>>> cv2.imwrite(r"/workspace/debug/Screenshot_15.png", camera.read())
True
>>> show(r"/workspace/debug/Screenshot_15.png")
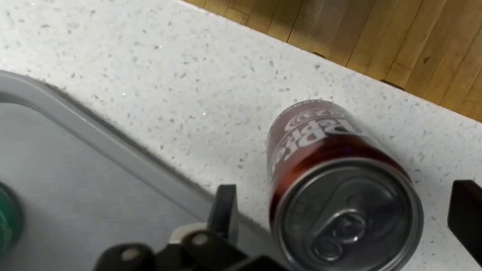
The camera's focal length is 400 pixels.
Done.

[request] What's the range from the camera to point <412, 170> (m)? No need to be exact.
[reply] Approx. 0.24 metres.
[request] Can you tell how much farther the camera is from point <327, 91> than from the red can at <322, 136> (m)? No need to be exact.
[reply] Approx. 0.08 metres.
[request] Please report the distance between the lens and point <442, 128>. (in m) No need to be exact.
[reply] Approx. 0.23 metres.
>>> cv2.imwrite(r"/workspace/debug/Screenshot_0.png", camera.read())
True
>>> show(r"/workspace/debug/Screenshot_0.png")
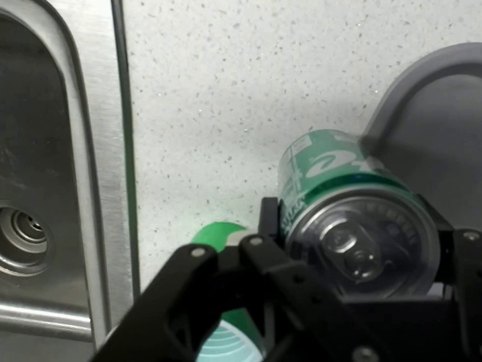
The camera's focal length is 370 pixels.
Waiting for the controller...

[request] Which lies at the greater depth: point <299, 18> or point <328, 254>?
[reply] Point <299, 18>.
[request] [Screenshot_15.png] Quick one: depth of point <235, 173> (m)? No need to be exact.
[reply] Approx. 0.25 metres.
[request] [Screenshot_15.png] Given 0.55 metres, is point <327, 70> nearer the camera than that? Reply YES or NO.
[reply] YES.
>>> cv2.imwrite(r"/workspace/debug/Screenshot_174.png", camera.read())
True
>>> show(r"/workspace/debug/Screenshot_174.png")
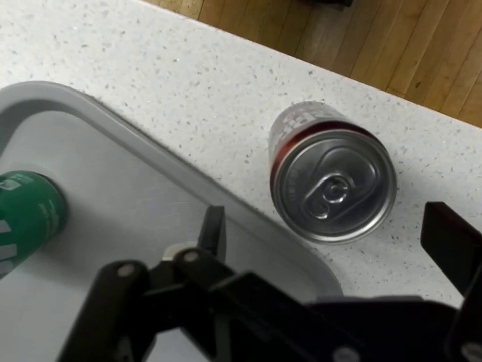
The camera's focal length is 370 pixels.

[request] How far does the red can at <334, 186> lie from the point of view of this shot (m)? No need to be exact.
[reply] Approx. 0.16 metres.
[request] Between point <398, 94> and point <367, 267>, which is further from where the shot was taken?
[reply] Point <398, 94>.
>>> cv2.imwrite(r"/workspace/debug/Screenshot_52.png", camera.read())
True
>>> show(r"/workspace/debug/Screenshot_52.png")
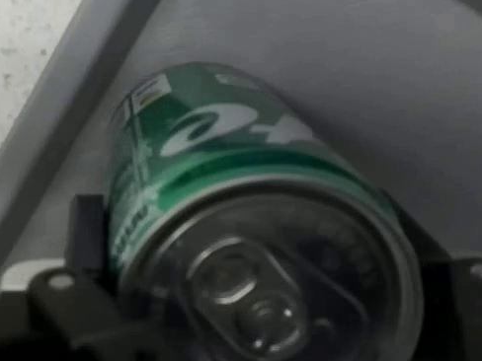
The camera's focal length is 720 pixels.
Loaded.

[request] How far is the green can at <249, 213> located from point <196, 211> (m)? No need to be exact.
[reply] Approx. 0.01 metres.
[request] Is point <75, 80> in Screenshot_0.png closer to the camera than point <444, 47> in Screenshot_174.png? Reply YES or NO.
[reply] YES.
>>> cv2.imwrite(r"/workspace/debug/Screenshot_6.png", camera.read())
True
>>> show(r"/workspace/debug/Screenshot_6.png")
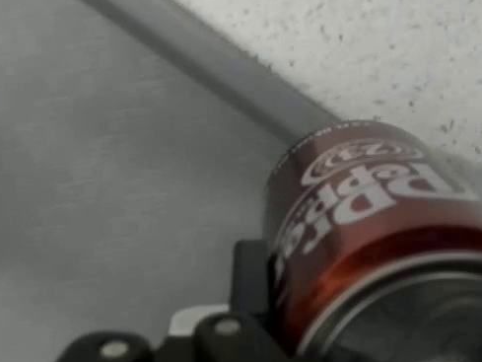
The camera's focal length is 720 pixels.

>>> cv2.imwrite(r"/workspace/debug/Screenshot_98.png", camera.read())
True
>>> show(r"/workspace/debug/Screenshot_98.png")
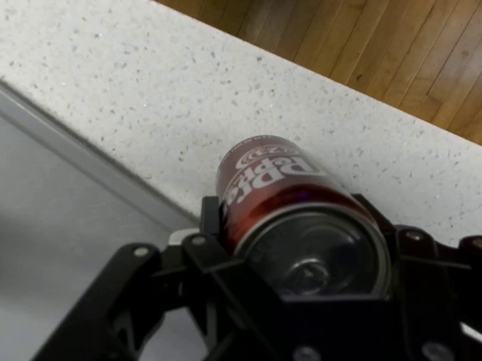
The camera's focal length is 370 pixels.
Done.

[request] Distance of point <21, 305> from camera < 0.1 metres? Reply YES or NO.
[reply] NO.
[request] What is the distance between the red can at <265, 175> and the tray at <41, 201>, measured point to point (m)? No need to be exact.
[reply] Approx. 0.15 metres.
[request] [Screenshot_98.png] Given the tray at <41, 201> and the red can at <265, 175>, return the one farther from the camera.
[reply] The tray.
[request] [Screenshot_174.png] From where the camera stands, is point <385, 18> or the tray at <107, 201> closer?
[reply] The tray at <107, 201>.
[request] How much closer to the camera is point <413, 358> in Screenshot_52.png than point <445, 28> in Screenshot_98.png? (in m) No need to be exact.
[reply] 0.94 metres.
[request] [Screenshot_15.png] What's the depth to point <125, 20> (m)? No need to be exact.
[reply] Approx. 0.23 metres.
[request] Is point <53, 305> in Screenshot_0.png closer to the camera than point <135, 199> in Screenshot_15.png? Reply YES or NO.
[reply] NO.
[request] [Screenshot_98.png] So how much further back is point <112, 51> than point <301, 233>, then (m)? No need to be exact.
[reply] Approx. 0.07 metres.
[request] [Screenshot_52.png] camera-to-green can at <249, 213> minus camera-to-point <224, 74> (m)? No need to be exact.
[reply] Approx. -0.07 metres.
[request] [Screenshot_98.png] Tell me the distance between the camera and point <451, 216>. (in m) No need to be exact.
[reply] Approx. 0.26 metres.
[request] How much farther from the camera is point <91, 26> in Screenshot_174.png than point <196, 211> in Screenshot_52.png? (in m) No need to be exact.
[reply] 0.11 metres.
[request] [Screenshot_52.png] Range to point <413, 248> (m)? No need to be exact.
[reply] Approx. 0.14 metres.
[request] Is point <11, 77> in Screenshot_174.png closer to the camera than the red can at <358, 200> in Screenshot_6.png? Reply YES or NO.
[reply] NO.
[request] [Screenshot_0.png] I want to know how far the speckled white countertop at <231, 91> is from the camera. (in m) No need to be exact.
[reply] Approx. 0.26 metres.
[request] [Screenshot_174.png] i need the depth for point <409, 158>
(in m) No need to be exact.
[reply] Approx. 0.26 metres.
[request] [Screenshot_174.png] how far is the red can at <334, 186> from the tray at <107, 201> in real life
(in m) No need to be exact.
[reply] Approx. 0.19 metres.
